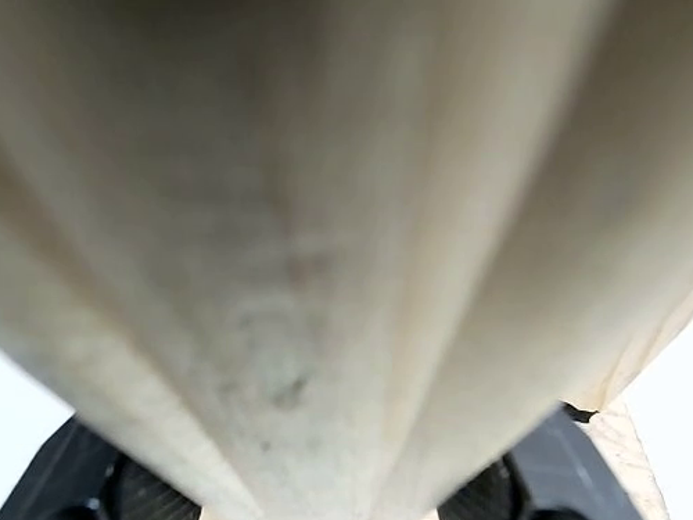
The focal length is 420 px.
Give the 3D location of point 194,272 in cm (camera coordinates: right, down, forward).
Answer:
(-1.8, 0.2, 4.9)

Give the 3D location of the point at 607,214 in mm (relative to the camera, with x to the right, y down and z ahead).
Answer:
(31, -5, 53)

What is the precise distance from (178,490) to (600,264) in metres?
0.068

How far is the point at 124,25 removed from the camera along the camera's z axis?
0.040 metres

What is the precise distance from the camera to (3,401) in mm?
187

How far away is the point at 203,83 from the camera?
0.144 ft

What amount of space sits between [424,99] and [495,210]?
15 mm

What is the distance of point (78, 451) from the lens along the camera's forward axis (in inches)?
2.20

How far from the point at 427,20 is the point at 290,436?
52 millimetres

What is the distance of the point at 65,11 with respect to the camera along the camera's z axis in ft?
0.113

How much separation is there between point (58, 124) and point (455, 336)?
0.052 m

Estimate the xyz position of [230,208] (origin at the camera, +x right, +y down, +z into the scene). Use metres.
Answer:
(-0.013, -0.006, 0.047)

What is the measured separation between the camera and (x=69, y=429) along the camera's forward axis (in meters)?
0.059

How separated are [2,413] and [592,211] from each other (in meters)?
0.243

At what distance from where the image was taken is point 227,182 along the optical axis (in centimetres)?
4.7

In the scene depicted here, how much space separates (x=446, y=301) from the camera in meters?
0.053

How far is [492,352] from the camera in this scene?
0.056m
